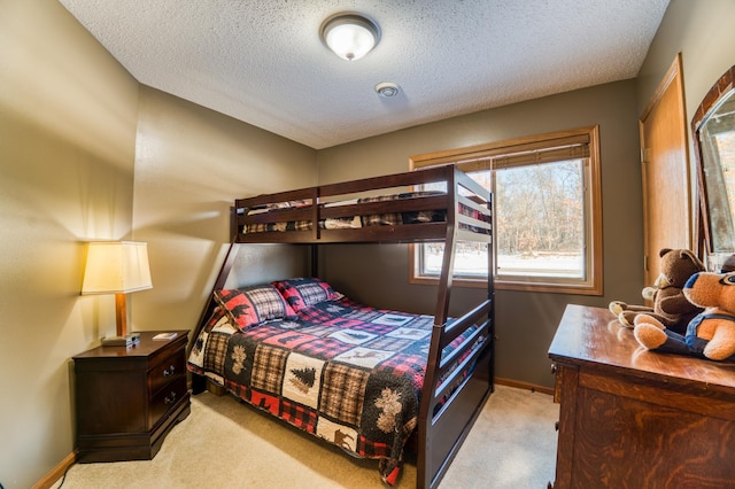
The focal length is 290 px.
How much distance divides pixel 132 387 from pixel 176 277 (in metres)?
0.94

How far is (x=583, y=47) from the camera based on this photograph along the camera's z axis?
1849 millimetres

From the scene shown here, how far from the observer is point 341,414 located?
1.58 m

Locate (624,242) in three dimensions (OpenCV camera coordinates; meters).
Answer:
(1.93, -0.01, 2.19)

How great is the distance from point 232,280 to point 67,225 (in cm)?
135

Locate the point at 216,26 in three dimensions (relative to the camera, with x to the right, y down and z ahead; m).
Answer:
(-0.87, -1.26, 1.69)

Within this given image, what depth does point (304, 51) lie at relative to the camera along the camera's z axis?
188cm

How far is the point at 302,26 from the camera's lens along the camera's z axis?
168 centimetres

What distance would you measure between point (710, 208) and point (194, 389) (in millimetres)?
3314

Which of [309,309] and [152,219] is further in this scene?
[309,309]

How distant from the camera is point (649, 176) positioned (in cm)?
198

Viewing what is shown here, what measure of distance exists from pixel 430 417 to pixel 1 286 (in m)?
2.03

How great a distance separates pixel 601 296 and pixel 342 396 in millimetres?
2081

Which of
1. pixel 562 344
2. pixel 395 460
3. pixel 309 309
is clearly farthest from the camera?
pixel 309 309

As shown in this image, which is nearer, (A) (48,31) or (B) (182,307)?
(A) (48,31)

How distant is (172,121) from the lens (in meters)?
2.43

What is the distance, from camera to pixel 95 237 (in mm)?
1828

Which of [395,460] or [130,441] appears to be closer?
[395,460]

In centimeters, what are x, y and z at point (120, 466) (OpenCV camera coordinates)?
(-137, 123, 162)

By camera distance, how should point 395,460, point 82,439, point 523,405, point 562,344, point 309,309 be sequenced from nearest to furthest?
point 562,344 → point 395,460 → point 82,439 → point 523,405 → point 309,309

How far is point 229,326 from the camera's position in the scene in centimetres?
236

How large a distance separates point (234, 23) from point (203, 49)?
374mm

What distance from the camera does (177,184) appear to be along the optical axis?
2.45 meters
